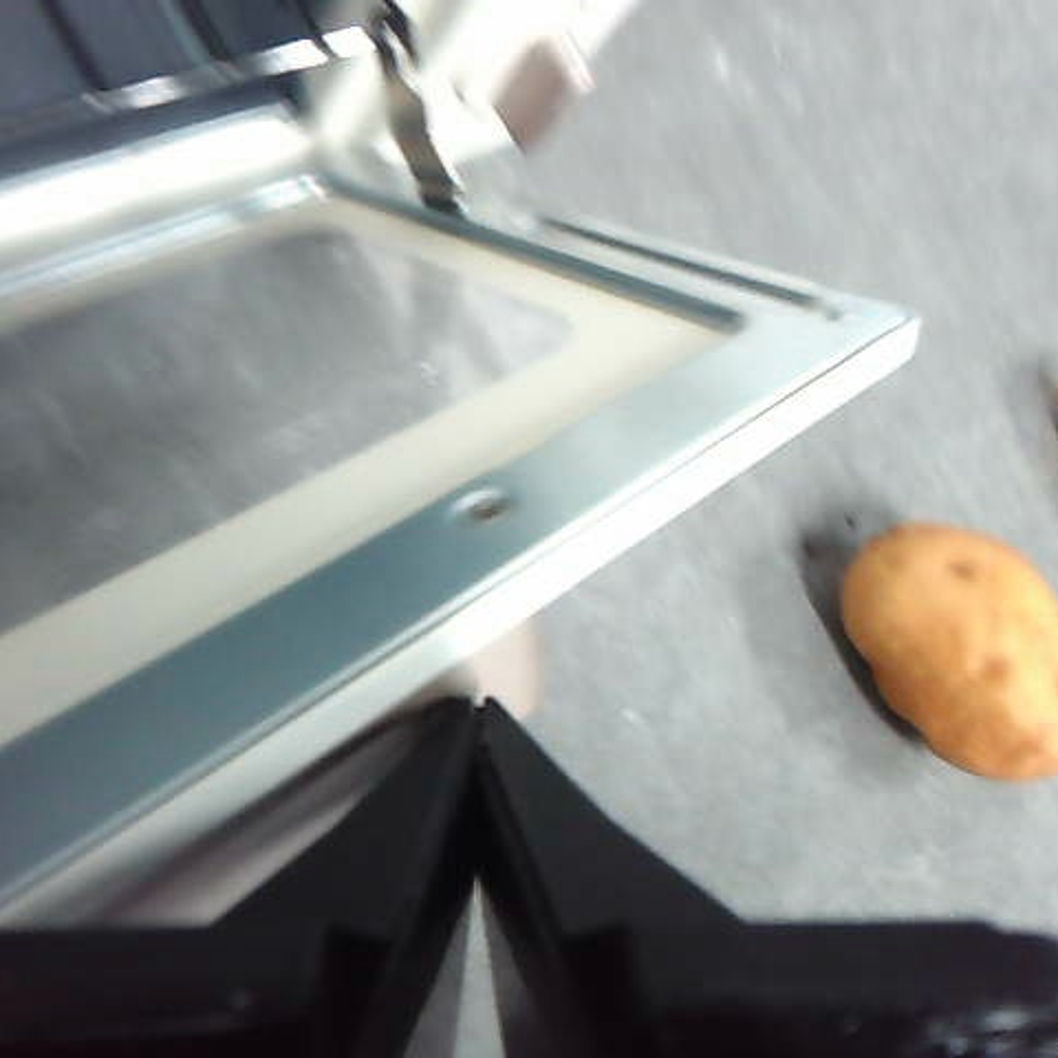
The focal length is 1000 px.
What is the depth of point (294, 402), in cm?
18.4
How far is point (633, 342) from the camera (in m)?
0.18
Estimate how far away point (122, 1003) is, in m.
0.05
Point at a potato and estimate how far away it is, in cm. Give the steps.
Location: (968, 640)
Opposite edges: (894, 529), (1050, 774)
Apparent span = √((1050 − 894)² + (774 − 529)²) = 290 px
Physical span ≈ 9.2 cm
Distance = focal length × physical span ÷ apparent span = 1000 × 9.2 ÷ 290 = 31.7 cm
